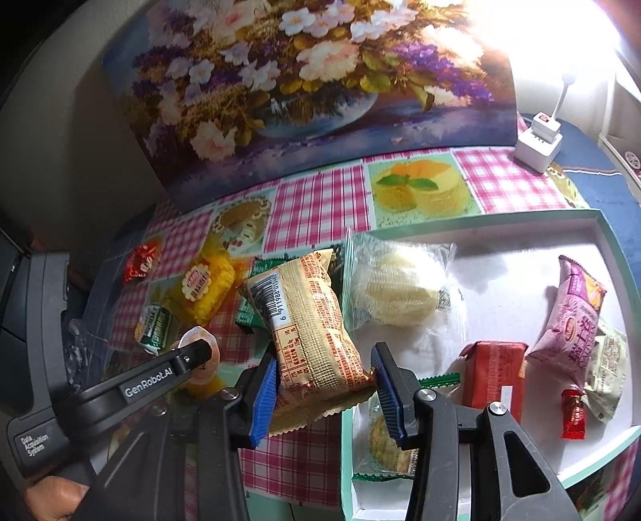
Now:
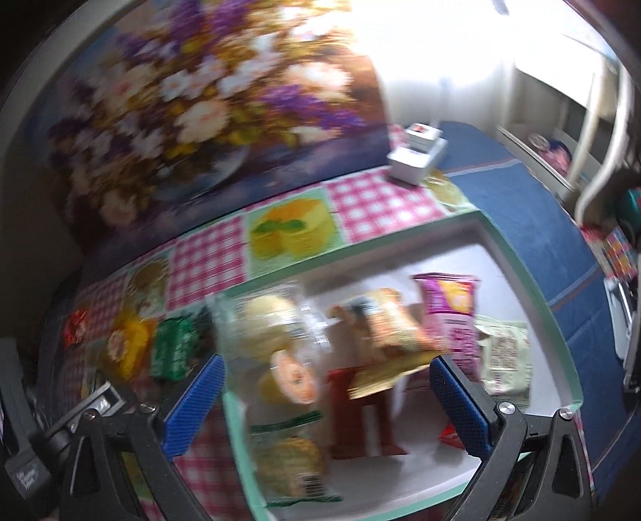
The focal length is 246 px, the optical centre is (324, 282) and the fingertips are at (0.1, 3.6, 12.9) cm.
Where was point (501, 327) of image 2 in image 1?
[611, 331]
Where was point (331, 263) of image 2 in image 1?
[474, 228]
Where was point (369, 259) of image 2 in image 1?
[509, 232]
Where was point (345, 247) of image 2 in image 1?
[484, 215]
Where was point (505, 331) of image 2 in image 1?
[614, 336]
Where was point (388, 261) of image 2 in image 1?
[523, 239]
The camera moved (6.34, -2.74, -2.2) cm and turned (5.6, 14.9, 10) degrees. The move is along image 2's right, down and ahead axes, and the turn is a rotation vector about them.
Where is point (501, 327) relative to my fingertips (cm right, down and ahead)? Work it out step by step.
Same point in image 1: (611, 331)
Lens distortion: too large to triangulate
Depth by eye ≈ 17.7 cm
Right of the camera ≈ 15.9 cm
Down from the camera ≈ 4.1 cm
From the fingertips = (right, down, depth) − fingertips = (15.9, 4.1, 17.7) − (0.1, 3.6, 12.9) = (15.8, 0.5, 4.8) cm
Between the fingers? no
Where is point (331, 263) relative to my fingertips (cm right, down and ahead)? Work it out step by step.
Same point in image 1: (474, 228)
Lens distortion: too large to triangulate
Depth by eye ≈ 23.5 cm
Right of the camera = (x − centre x) × depth ÷ focal length = (331 − 324) × 23.5 ÷ 246 = 0.7 cm
Down from the camera = (y − centre y) × depth ÷ focal length = (263 − 282) × 23.5 ÷ 246 = -1.8 cm
From the fingertips = (right, down, depth) − fingertips = (0.7, -1.8, 23.5) − (0.1, 3.6, 12.9) = (0.6, -5.4, 10.6) cm
Between the fingers? no
